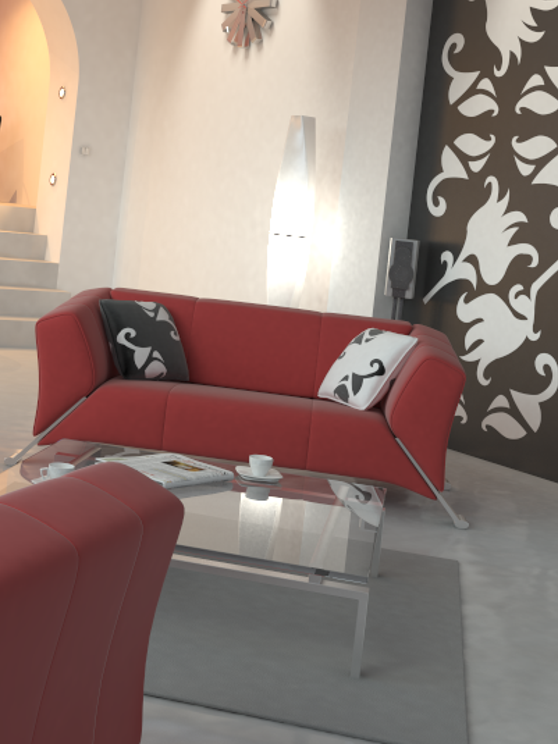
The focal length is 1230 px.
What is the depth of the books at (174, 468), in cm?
403.3
